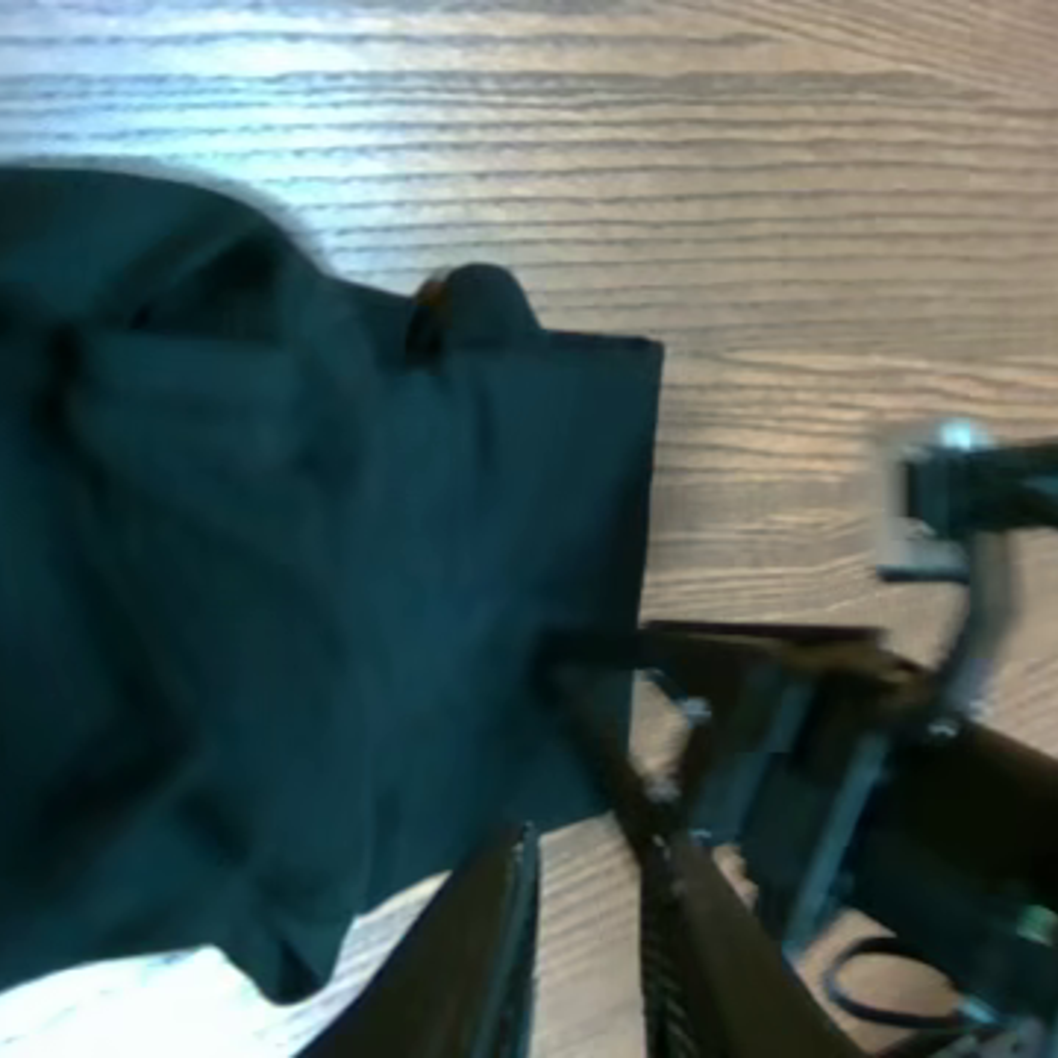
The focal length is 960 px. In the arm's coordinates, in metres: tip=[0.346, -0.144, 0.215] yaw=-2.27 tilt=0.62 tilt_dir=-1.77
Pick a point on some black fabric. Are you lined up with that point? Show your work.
Black fabric: pixel (204, 501)
Going straight down, the gripper lands at: (212, 549)
Gap right in the picture ≈ -0.002 m
Gap up in the picture ≈ 0.013 m
Picture right, in the arm's axes = (cos(yaw), sin(yaw)) = (cos(-2.27), sin(-2.27)) = (-0.644, -0.765)
Picture up, in the arm's axes = (-sin(yaw), cos(yaw)) = (0.765, -0.644)
Move = gap right · picture right + gap up · picture up = -0.002 · (-0.644, -0.765) + 0.013 · (0.765, -0.644) = (0.011, -0.007) m
Target = tip + move = (0.346, -0.144) + (0.011, -0.007) = (0.357, -0.151) m
Distance to move = √(0.011² + (-0.007)²) = 0.013 m
Lined up (within 0.02 m)? 0.013 < 0.02, so yes
